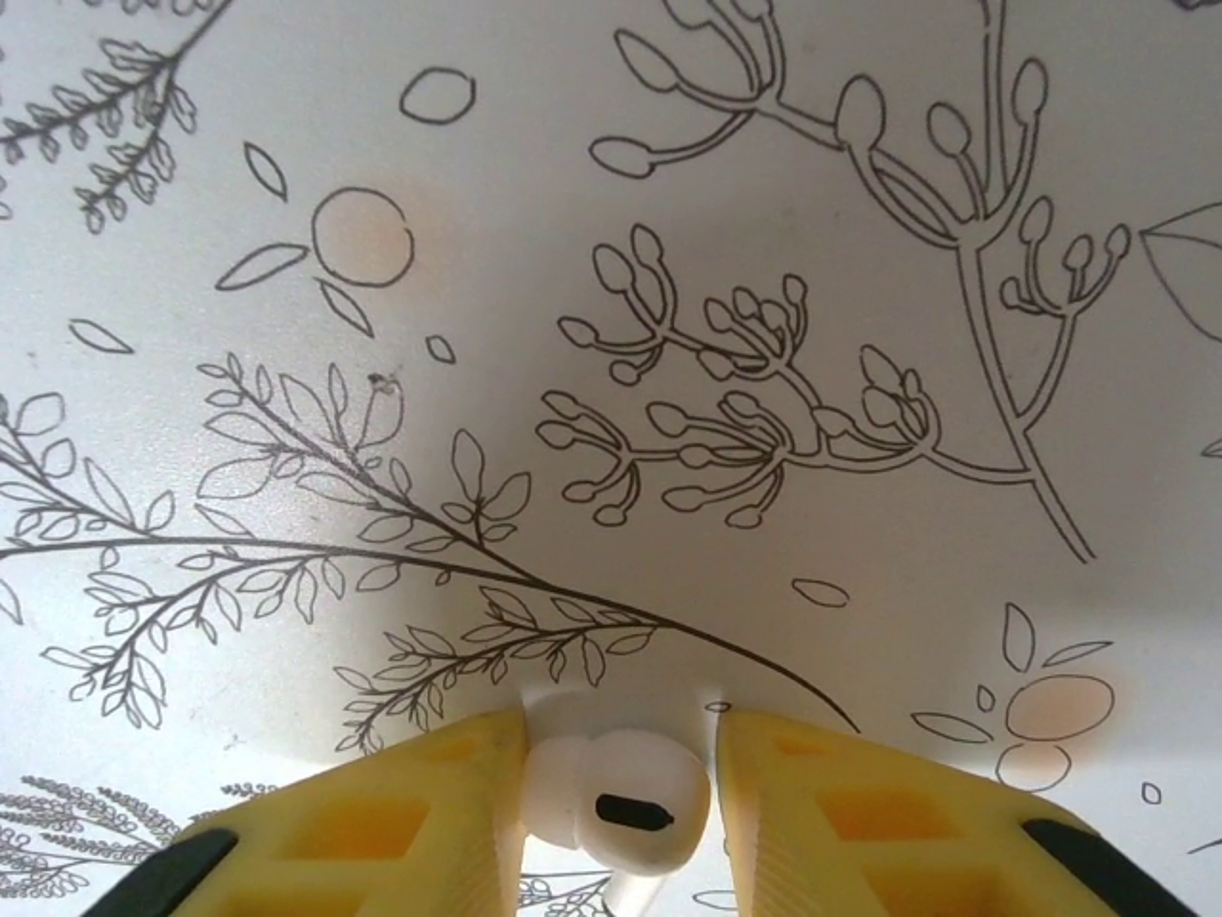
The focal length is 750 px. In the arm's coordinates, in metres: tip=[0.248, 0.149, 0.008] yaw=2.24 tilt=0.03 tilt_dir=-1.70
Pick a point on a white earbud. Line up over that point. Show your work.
White earbud: at (573, 765)
Going straight down, the gripper lands at: (626, 742)
Gap right in the image ≈ -0.007 m
Gap up in the image ≈ 0.001 m
Image right, in the arm's axes = (cos(yaw), sin(yaw)) = (cos(2.24), sin(2.24)) = (-0.620, 0.784)
Image up, in the arm's axes = (-sin(yaw), cos(yaw)) = (-0.784, -0.620)
Move = gap right × image right + gap up × image up = -0.007 × (-0.620, 0.784) + 0.001 × (-0.784, -0.620) = (0.004, -0.006) m
New position = tip + move = (0.248, 0.149) + (0.004, -0.006) = (0.252, 0.143) m
Length of the move = √(0.004² + (-0.006)²) = 0.007 m
Lined up before the move (within 0.02 m)? 0.007 < 0.02, so yes
